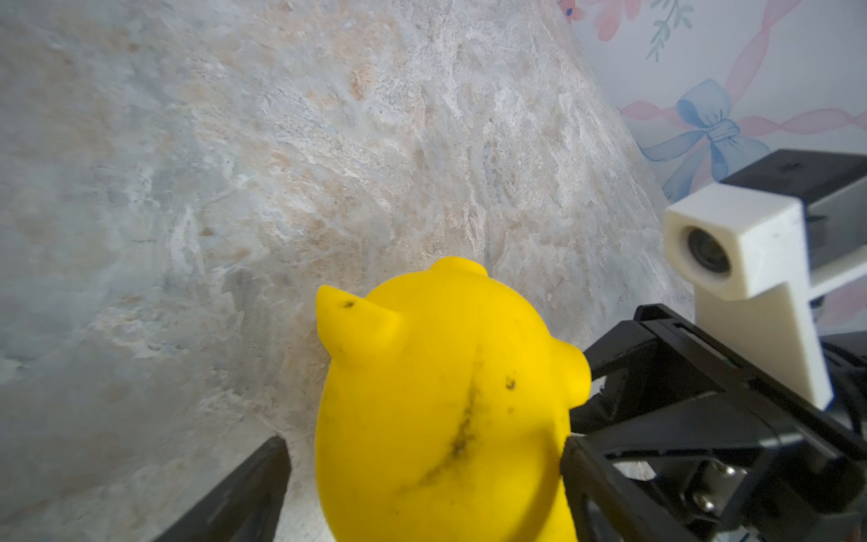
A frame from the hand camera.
I need the offset from my fingertips to the piggy bank along my own left/right, up/down and forward/back axes. Give it in meters. Format: JSON Positive means right and down and forward.
=> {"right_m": 0.008, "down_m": -0.020, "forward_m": 0.004}
